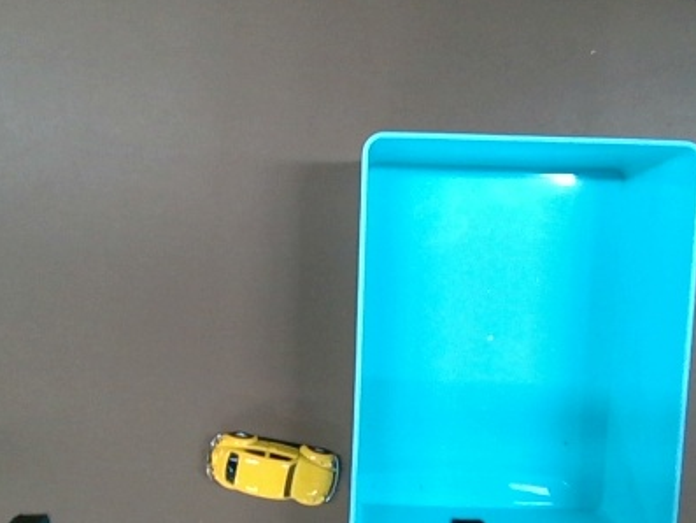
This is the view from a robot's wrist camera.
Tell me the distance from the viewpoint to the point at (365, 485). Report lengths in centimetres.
59.3
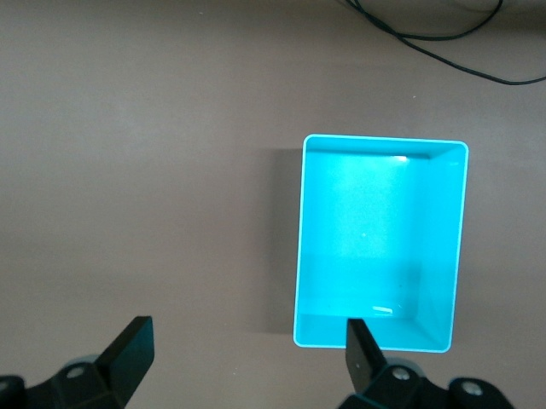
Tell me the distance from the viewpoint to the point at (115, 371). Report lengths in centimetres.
11.5
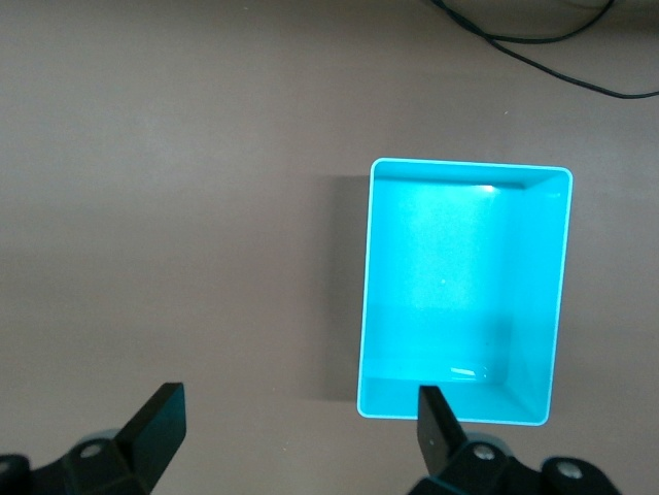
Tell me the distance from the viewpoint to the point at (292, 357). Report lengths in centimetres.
59.7
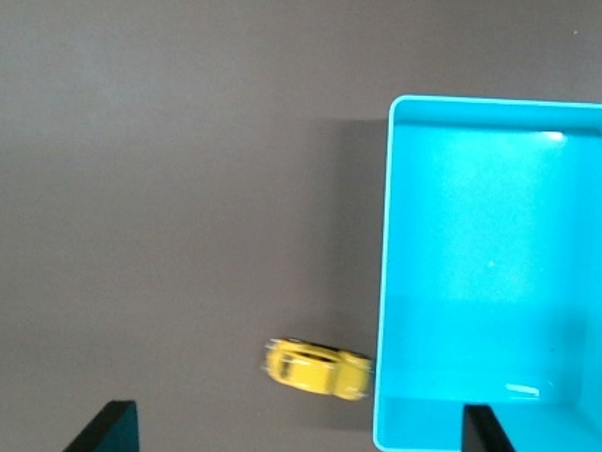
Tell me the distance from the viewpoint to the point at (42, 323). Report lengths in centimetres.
62.5
